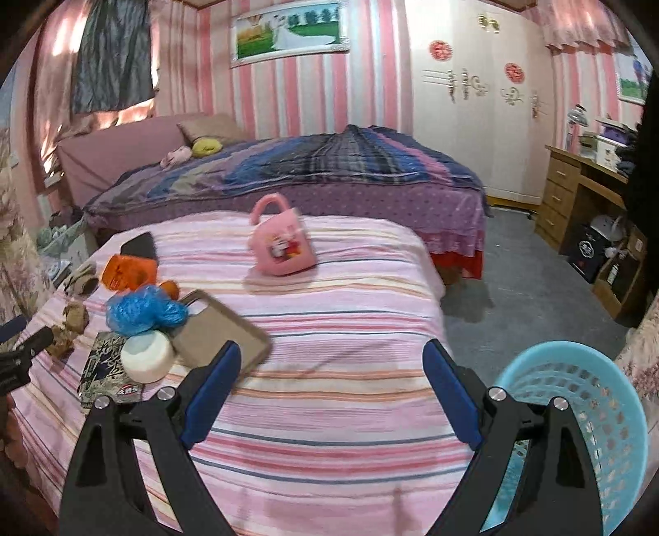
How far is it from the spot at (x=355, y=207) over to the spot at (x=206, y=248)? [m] 0.570
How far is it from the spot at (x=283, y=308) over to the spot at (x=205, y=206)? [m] 0.816
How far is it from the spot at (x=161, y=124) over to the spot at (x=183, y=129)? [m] 0.286
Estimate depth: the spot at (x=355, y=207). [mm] 841
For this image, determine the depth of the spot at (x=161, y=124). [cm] 168.7
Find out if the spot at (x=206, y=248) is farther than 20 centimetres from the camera yes
